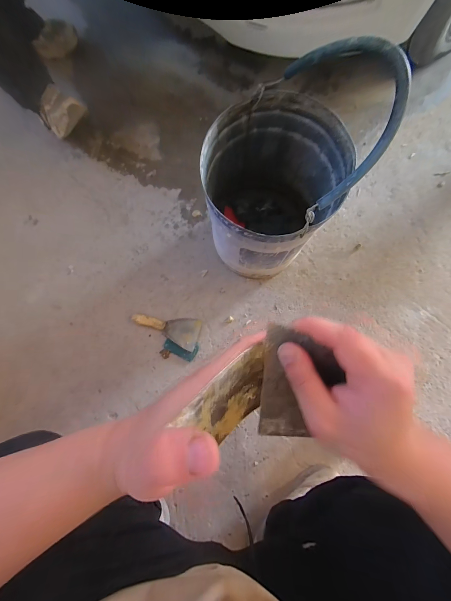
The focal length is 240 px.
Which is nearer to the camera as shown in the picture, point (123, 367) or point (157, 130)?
point (123, 367)

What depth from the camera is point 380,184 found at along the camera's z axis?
0.796 m

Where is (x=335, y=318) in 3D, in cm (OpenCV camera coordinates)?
(32.5, 5.2, 71.3)

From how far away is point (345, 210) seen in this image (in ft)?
2.521

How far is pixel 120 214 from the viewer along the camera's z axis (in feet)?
2.564

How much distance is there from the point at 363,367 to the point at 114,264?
2.477 ft

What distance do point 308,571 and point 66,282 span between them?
879mm

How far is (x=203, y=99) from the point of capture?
84.1cm

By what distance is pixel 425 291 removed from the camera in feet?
2.480

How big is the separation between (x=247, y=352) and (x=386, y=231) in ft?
2.700

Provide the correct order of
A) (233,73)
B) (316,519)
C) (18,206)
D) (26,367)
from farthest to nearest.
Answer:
(233,73)
(18,206)
(26,367)
(316,519)

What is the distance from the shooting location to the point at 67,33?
0.849 meters

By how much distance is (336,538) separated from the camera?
41.9cm

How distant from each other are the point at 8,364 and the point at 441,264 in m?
1.340

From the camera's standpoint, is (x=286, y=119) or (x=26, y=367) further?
(x=26, y=367)

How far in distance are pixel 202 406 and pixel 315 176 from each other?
1.886 feet

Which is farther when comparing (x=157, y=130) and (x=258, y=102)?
(x=157, y=130)

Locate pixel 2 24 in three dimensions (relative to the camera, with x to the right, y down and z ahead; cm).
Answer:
(-57.0, -70.5, 61.9)

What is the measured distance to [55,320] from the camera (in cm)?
72.2

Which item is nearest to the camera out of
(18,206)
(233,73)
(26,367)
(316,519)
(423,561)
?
(423,561)

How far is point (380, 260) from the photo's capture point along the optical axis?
2.507ft

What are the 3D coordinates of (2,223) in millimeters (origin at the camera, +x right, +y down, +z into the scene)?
(-712, -244, 774)

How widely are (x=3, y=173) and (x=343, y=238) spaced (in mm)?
1111
